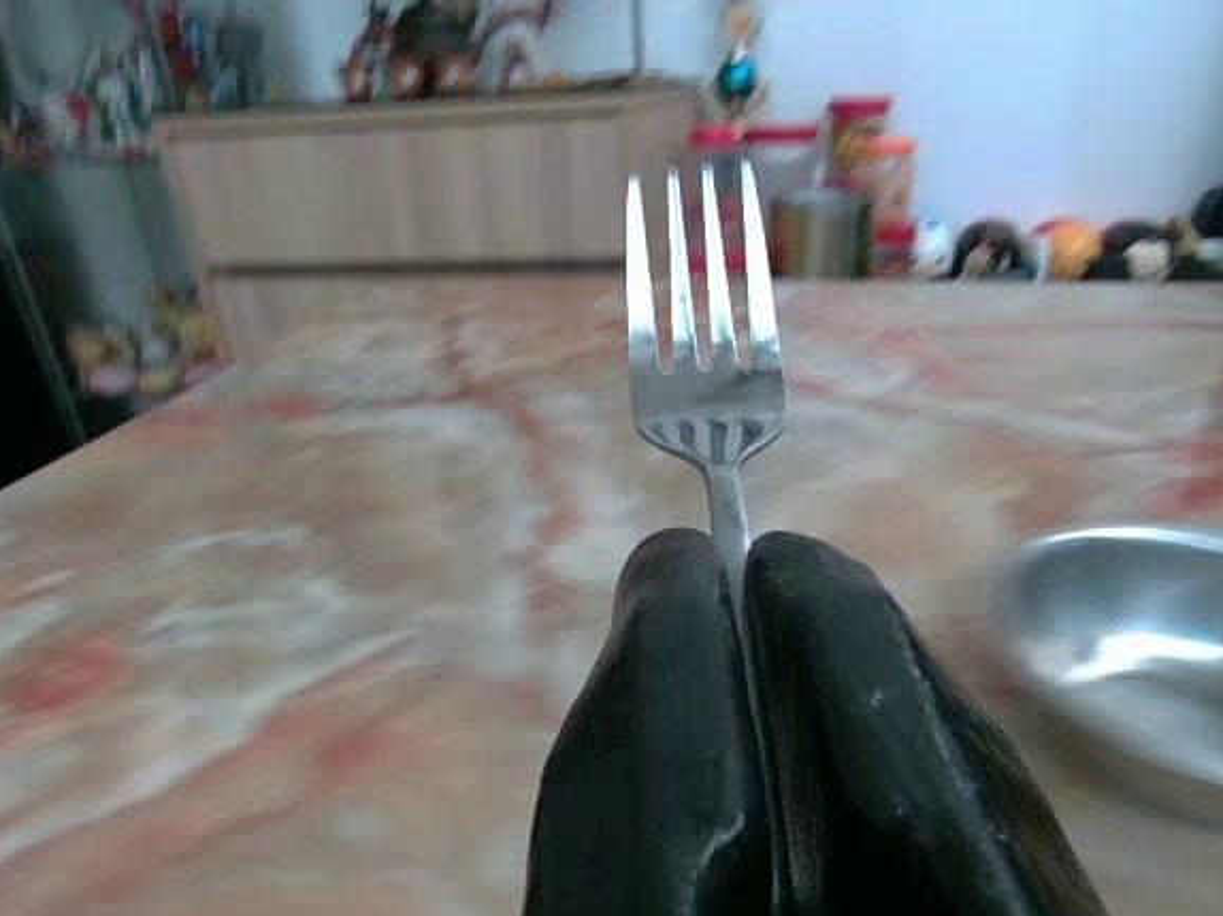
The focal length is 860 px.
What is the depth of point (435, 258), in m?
1.015
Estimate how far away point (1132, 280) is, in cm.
129.6
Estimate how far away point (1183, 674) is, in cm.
26.5
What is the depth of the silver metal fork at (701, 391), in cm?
13.3
